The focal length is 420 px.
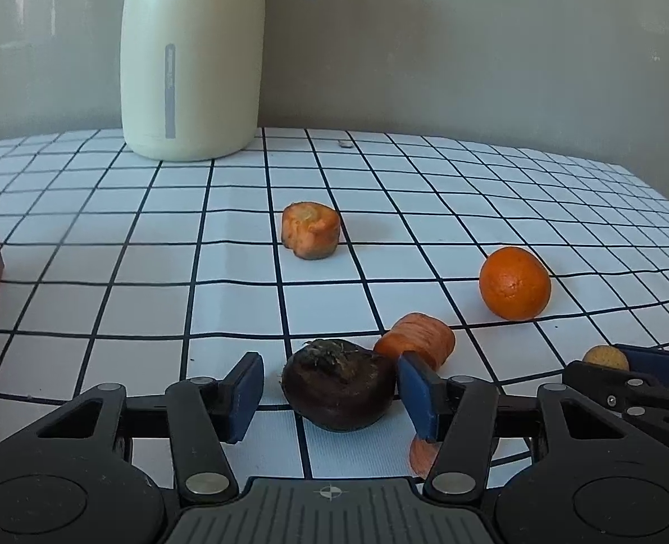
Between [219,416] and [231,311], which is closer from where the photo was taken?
[219,416]

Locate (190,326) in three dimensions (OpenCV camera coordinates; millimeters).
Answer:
(-70, 26, 194)

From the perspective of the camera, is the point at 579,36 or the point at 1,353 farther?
the point at 579,36

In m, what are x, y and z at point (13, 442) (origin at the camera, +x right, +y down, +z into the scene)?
(-0.063, 0.034, 0.060)

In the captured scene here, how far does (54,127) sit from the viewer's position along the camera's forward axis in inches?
15.99

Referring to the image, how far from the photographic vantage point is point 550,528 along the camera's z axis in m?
0.047

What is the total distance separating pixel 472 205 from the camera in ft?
1.128

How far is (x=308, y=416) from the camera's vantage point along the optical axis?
15.2 centimetres

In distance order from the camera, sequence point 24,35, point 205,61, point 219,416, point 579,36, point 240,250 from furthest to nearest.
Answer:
point 579,36 > point 24,35 > point 205,61 > point 240,250 > point 219,416

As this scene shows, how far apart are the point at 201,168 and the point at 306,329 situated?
204 mm

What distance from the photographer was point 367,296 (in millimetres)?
230

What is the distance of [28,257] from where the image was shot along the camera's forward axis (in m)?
0.214

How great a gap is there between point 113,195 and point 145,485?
0.284 metres

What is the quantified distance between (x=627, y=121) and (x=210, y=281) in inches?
26.94

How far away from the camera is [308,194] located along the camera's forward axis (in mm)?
322

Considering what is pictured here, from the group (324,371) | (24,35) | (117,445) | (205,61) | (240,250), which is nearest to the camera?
(117,445)

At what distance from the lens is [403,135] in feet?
1.569

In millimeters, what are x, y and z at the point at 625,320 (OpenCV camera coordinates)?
(200, 34, 237)

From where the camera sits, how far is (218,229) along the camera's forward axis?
0.266m

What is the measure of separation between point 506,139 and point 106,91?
520mm

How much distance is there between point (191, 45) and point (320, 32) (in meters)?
0.184

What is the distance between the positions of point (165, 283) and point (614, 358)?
0.236 m

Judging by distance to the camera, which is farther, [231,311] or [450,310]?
[450,310]
